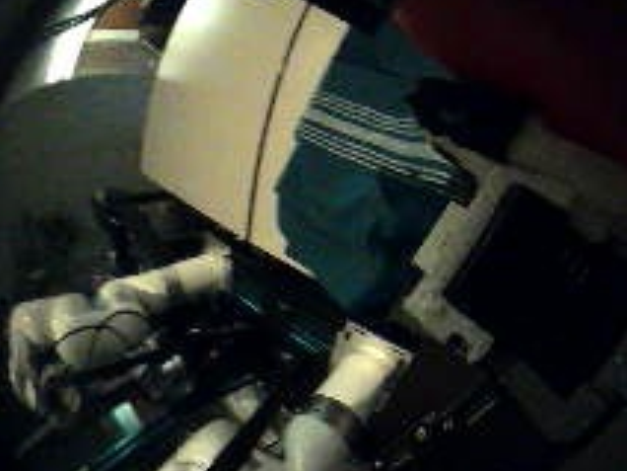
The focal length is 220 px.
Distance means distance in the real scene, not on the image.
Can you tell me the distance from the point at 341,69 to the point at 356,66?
0.020m

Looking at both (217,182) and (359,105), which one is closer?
(359,105)

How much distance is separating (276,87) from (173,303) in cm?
48.8

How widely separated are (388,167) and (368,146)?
41mm

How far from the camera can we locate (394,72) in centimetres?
23.3

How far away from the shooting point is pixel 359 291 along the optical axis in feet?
0.894

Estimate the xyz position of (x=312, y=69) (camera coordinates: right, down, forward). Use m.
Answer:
(-0.016, -0.255, 0.310)

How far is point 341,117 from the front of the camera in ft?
0.874

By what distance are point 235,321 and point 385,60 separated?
2.202 ft

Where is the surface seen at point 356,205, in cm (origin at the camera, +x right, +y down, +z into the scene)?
(4.7, -3.4, 25.0)

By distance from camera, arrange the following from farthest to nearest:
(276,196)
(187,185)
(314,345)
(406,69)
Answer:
(187,185)
(314,345)
(276,196)
(406,69)

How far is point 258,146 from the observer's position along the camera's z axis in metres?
0.389

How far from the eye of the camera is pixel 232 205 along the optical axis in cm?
45.4

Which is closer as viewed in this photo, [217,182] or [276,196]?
[276,196]

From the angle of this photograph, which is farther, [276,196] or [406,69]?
[276,196]

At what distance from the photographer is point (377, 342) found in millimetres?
346

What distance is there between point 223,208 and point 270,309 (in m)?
0.247

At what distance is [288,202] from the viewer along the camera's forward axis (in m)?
0.318

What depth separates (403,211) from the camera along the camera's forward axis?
21.3 centimetres

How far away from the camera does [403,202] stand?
0.699ft

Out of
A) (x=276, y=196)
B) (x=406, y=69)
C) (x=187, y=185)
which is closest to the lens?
(x=406, y=69)

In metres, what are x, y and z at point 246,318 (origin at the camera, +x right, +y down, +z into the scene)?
(-0.188, 0.218, 0.593)

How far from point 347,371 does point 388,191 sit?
0.287 meters
